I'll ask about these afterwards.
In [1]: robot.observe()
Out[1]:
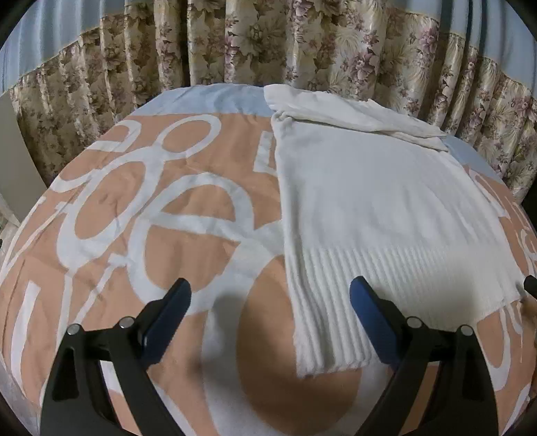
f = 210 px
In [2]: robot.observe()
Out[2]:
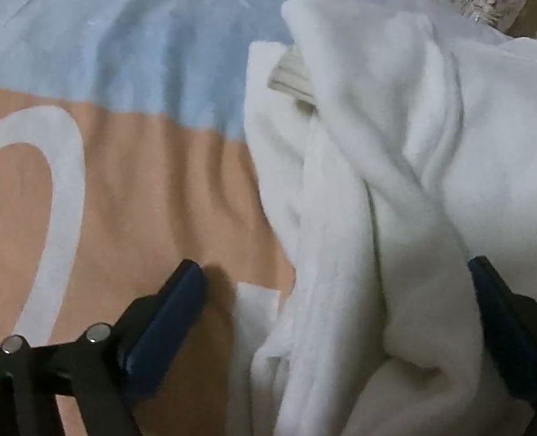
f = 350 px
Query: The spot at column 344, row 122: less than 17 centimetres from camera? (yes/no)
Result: yes
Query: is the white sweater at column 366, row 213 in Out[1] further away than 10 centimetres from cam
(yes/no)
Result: yes
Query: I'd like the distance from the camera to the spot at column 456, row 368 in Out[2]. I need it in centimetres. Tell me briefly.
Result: The camera is 7.2 centimetres from the spot at column 456, row 368 in Out[2].
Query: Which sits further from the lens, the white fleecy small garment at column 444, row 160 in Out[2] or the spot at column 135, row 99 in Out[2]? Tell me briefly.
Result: The spot at column 135, row 99 in Out[2] is further.
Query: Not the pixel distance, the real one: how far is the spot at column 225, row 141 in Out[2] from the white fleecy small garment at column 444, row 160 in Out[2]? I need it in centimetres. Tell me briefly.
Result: ~9.3 centimetres
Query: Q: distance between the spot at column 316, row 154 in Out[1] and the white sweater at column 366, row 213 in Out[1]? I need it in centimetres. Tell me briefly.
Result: Roughly 10.4 centimetres.
